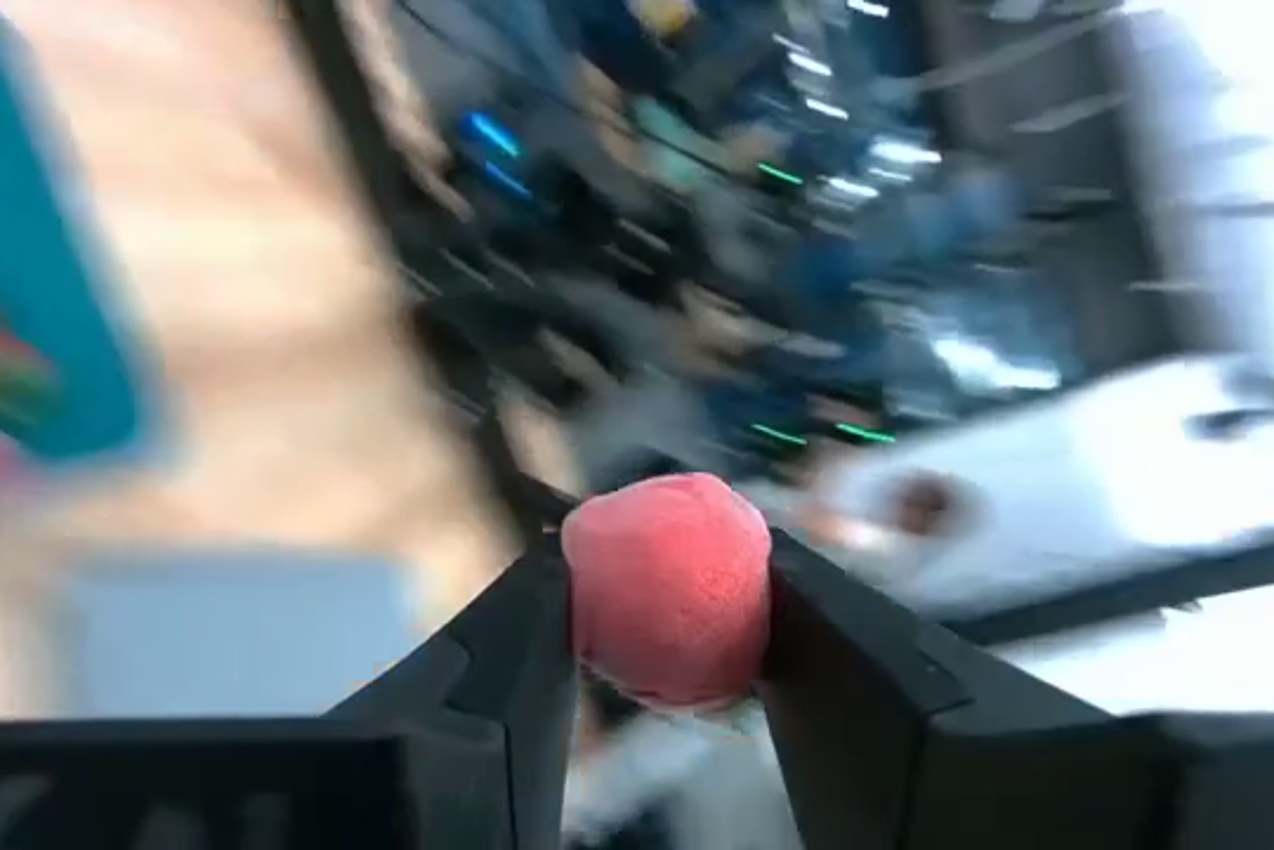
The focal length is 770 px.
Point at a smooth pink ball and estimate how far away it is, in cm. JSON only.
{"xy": [666, 539], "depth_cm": 9.3}
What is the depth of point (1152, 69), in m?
3.44
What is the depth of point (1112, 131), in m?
3.66
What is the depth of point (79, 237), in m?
0.28
